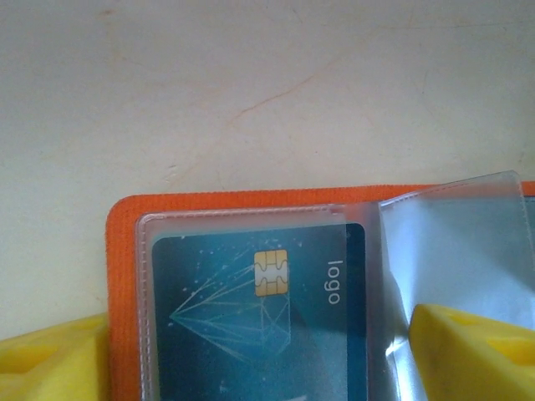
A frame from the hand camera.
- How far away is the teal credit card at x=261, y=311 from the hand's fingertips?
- It's 0.8 in.
